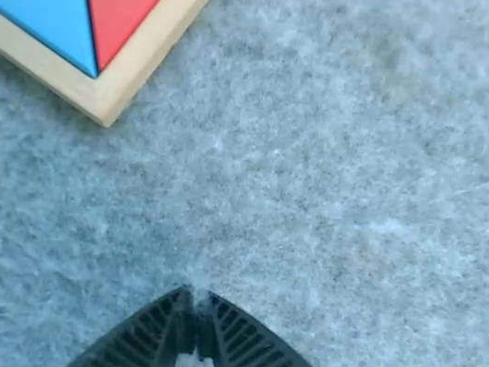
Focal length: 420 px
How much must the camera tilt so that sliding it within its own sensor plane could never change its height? 14°
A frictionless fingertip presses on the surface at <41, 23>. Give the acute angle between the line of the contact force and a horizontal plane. 45°
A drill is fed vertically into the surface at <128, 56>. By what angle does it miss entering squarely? 8°
